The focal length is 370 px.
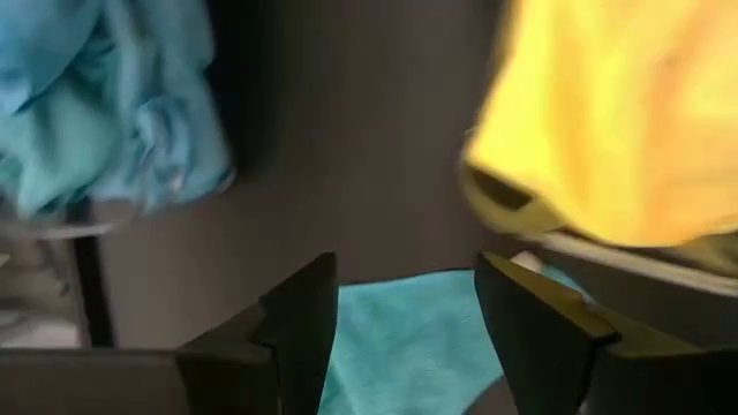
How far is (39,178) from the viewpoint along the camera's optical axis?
10.19 inches

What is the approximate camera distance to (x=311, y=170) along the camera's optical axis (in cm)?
31.5

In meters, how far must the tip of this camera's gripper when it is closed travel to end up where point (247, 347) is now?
0.06

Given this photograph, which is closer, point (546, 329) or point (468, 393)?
point (546, 329)

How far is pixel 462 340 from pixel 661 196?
6.70 inches

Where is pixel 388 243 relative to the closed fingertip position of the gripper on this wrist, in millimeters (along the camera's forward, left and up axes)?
(192, -3, -7)

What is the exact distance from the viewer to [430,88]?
271 millimetres

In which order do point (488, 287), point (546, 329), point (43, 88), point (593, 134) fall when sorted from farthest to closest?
point (43, 88) > point (593, 134) > point (488, 287) > point (546, 329)

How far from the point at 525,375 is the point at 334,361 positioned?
0.24m

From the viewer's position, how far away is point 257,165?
333 mm

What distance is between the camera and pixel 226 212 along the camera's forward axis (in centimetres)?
35.3

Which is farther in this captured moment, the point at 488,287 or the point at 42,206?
the point at 42,206

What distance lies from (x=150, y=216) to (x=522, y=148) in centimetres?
37.3

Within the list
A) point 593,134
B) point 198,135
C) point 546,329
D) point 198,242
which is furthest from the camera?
point 198,242

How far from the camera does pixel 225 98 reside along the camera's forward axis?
334 millimetres

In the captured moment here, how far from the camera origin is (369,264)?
0.31 m

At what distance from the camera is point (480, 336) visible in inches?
11.08

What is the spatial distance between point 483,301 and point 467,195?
181 millimetres

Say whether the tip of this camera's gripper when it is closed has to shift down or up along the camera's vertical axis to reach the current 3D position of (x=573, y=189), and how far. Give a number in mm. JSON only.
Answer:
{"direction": "up", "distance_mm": 29}

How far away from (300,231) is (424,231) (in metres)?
0.11

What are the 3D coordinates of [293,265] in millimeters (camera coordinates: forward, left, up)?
(337, 71, -49)

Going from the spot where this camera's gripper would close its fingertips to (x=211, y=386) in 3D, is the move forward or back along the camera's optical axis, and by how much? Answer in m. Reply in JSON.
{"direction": "back", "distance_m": 0.068}

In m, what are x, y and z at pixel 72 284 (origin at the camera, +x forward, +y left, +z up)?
(0.427, 0.348, -0.084)

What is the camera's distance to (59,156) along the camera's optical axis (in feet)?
0.83

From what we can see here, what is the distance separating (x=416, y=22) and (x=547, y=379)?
0.26 meters

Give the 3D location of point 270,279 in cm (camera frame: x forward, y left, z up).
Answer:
(34.8, 9.5, -6.3)
